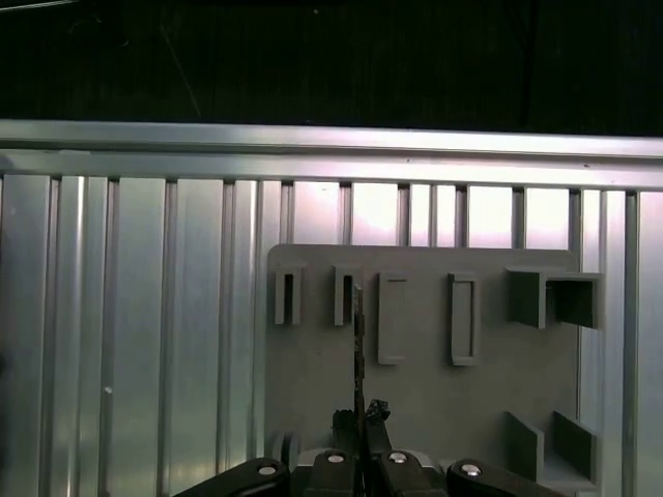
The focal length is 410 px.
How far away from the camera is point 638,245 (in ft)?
0.923

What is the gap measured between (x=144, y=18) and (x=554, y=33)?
1.090m

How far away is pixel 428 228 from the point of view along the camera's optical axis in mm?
279

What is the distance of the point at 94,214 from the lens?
276mm

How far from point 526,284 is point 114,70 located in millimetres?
1172

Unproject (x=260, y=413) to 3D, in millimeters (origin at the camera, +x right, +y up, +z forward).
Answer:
(-47, -108, 276)

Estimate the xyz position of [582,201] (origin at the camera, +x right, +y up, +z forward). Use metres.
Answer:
(0.174, 0.036, 0.281)

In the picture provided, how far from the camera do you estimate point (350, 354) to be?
0.887ft

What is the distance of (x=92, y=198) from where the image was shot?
276 mm

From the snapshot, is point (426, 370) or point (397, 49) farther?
point (397, 49)

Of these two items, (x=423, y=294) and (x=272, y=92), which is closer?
(x=423, y=294)

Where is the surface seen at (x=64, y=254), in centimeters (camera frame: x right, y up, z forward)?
(-17.9, 0.0, 27.5)

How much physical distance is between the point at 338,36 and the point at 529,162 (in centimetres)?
95.1

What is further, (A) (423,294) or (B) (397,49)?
(B) (397,49)

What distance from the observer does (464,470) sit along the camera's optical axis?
0.348 feet

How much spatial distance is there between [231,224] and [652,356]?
0.303 m

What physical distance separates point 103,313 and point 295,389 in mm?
140

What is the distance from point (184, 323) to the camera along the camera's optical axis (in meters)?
0.275

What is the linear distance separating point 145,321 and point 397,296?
6.63 inches

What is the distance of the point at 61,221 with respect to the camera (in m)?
0.275

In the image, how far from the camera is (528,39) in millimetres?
989
